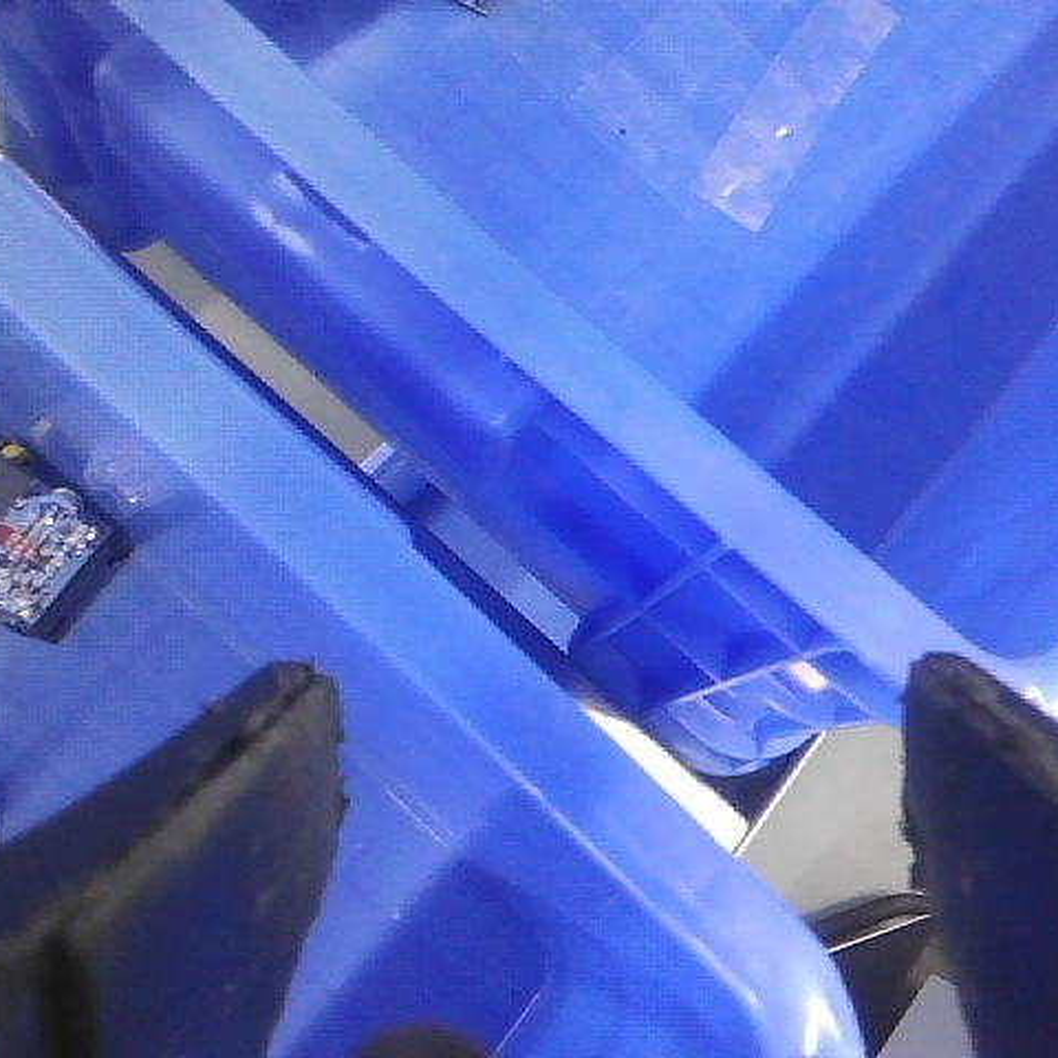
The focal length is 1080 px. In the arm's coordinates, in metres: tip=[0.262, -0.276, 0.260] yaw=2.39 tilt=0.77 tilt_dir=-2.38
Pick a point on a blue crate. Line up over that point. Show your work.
Blue crate: pixel (527, 942)
Going straight down, the gripper lands at: (576, 841)
Error right in the picture ≈ -0.003 m
Error up in the picture ≈ -0.011 m
Picture right, in the arm's axes = (cos(yaw), sin(yaw)) = (cos(2.39), sin(2.39)) = (-0.731, 0.683)
Picture up, in the arm's axes = (-sin(yaw), cos(yaw)) = (-0.683, -0.731)
Move = error right × picture right + error up × picture up = -0.003 × (-0.731, 0.683) + (-0.011) × (-0.683, -0.731) = (0.010, 0.006) m
Goal = tip + move = (0.262, -0.276) + (0.010, 0.006) = (0.272, -0.270) m
Length of the move = √(0.010² + 0.006²) = 0.012 m
Lined up to begin with (within 0.02 m)? 0.012 < 0.02, so yes
